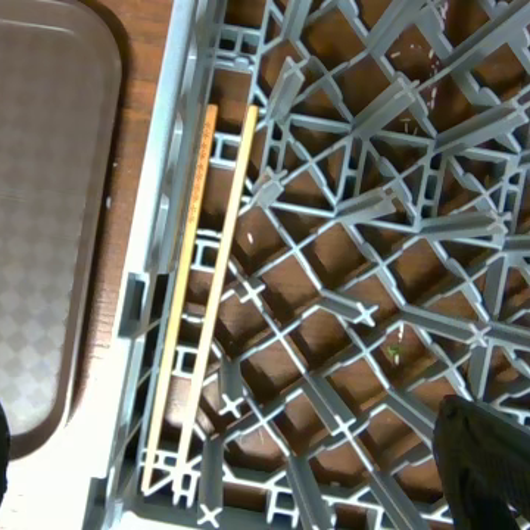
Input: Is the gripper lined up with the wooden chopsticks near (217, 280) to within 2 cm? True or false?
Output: False.
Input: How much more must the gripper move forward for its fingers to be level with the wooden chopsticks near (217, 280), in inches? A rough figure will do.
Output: About 7 in.
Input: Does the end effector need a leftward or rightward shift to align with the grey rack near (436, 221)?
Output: Right.
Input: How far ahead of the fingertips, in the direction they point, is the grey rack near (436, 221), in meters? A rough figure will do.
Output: About 0.19 m.
